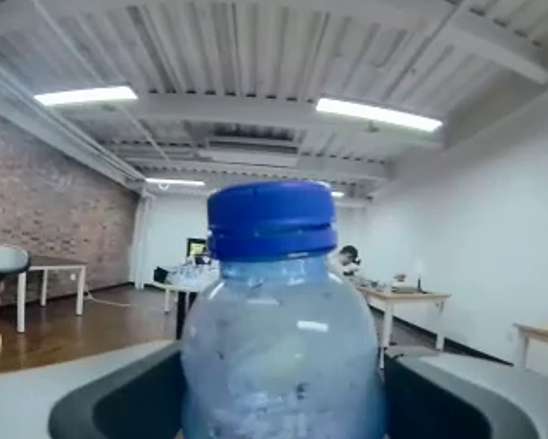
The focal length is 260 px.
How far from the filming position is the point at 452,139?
275.9 centimetres

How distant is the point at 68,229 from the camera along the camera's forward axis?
3.55 meters

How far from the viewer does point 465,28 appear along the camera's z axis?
4.205ft

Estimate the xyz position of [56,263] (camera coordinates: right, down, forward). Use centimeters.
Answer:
(-265.0, 53.1, 265.1)

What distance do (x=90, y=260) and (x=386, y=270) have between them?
5.34 metres

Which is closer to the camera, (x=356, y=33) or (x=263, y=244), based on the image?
(x=263, y=244)

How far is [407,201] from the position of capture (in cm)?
391.6

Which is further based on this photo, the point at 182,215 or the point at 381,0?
the point at 182,215

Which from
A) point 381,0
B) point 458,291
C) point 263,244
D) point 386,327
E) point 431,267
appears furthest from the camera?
point 431,267

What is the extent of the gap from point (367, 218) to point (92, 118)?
5245mm

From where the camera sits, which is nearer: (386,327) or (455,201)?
(386,327)

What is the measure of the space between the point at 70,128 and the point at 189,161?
1.94 metres

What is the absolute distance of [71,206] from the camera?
360.0 centimetres

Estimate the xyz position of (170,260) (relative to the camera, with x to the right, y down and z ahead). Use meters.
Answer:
(-2.301, 0.898, 5.564)

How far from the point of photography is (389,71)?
2.20 m

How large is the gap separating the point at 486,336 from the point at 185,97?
424.0cm

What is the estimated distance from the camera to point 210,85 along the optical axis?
269.0cm

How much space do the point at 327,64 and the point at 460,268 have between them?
2.70 metres

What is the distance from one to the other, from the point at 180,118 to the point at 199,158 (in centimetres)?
149.8

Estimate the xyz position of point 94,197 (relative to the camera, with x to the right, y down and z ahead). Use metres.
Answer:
(-3.241, -0.389, 4.210)

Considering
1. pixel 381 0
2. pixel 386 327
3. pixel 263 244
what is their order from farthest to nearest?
pixel 386 327 → pixel 381 0 → pixel 263 244

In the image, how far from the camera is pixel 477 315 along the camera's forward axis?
2291 mm

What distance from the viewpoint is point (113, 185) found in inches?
189.87
